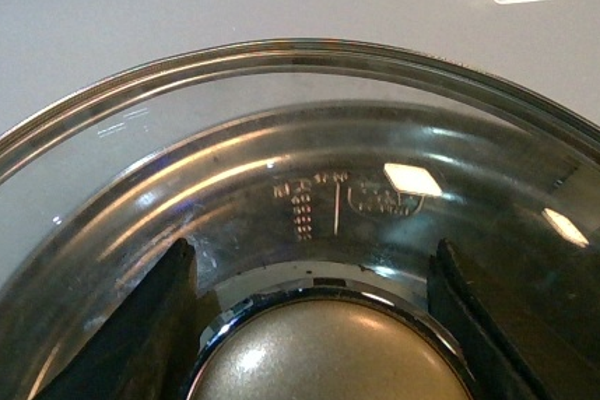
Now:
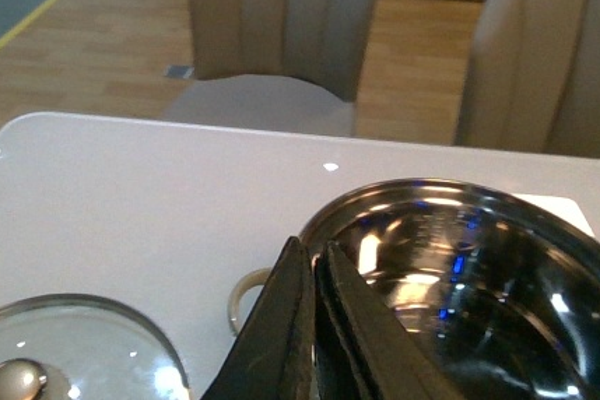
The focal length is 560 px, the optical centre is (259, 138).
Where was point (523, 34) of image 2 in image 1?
out of view
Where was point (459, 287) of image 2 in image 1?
hidden
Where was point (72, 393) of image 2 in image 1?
out of view
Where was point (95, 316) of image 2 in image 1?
out of view
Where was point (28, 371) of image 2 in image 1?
out of view
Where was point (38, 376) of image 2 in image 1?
out of view
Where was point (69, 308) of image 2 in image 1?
out of view
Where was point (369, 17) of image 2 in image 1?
out of view
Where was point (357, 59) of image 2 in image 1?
out of view
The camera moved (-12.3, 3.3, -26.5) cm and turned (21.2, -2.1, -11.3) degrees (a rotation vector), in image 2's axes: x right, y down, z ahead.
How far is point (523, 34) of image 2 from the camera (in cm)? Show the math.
Match in image 1: out of view, so can't triangulate
Depth by eye: about 105.1 cm
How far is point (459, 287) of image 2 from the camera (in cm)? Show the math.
Match in image 1: hidden, so can't triangulate
Depth by eye: about 43.7 cm
